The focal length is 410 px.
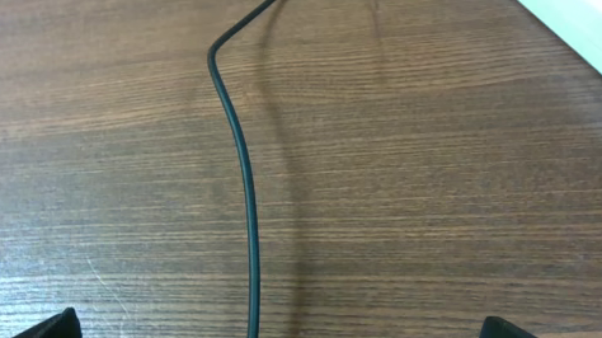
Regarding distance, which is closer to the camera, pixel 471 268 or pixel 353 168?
pixel 471 268

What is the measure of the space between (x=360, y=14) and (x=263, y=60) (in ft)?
0.218

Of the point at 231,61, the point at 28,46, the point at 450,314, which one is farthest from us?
the point at 28,46

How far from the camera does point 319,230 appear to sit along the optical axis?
0.171m

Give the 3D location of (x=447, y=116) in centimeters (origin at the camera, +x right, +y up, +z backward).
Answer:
(6.9, 2.5, -20.0)

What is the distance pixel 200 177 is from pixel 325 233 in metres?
0.066

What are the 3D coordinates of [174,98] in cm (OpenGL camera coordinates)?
(-7.0, 3.9, -22.5)

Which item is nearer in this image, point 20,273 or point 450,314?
point 450,314

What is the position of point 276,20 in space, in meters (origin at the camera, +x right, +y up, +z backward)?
(-0.016, 0.091, -0.256)

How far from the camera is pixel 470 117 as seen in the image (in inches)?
7.81

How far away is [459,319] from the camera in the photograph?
0.146m

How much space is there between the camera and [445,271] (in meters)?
0.157

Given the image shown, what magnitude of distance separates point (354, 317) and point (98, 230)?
4.65 inches

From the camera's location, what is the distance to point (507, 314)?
14.6cm

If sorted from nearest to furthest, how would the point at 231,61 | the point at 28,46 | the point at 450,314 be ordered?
the point at 450,314 < the point at 231,61 < the point at 28,46

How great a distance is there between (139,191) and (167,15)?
0.139 meters

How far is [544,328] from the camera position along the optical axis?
142 millimetres

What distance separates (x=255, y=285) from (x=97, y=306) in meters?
0.067

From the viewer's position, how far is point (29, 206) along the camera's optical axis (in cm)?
19.1

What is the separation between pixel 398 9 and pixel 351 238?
0.153 metres

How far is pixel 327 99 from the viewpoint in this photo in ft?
0.701

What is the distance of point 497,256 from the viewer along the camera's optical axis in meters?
0.158
